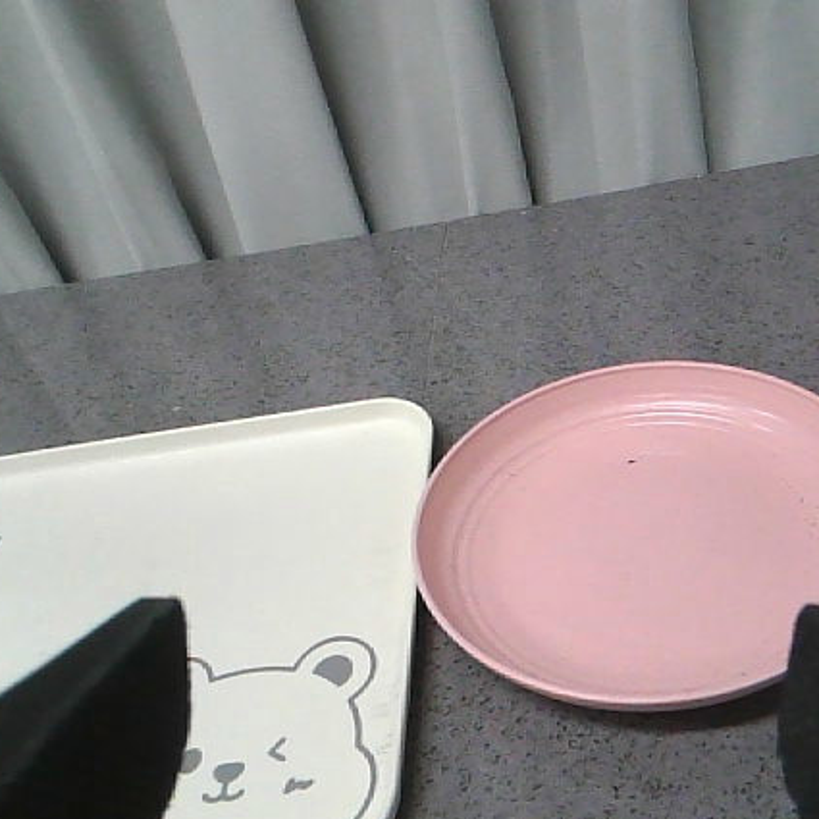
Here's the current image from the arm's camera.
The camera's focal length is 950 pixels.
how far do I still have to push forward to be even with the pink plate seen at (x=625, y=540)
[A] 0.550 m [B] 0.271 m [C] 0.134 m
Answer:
[B]
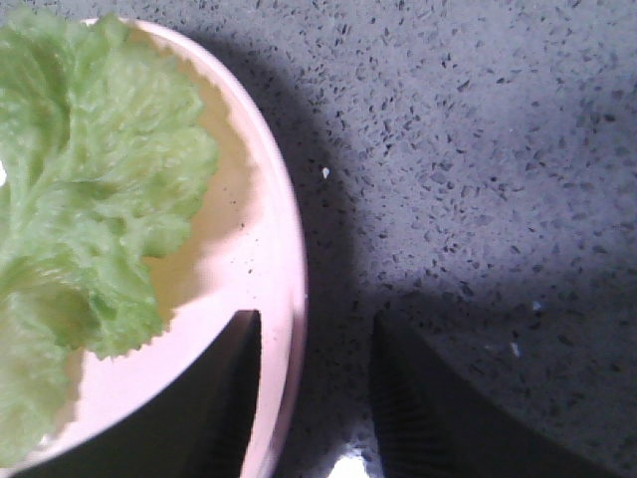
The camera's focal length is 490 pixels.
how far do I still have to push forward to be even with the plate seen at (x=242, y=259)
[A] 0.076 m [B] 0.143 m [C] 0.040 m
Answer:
[C]
